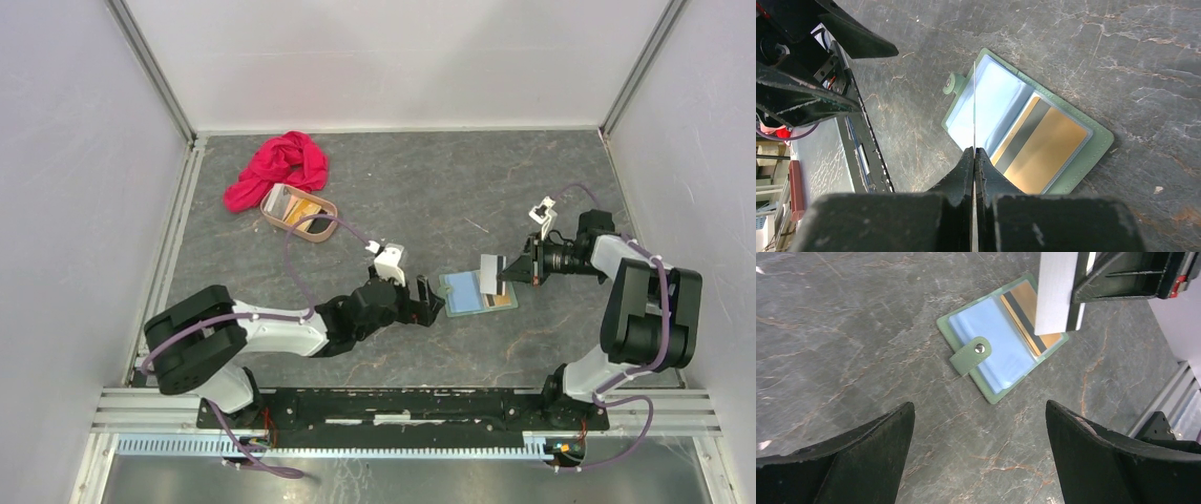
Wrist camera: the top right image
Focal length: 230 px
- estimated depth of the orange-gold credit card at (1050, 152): 0.181 m.
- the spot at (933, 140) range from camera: 0.294 m.
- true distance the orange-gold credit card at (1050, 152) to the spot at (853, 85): 0.472 m.
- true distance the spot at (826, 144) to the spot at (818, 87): 0.461 m.
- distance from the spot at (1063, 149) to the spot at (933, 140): 0.172 m.
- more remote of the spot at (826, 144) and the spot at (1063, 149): The spot at (826, 144).
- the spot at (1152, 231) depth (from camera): 0.141 m.
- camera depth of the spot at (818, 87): 0.207 m.
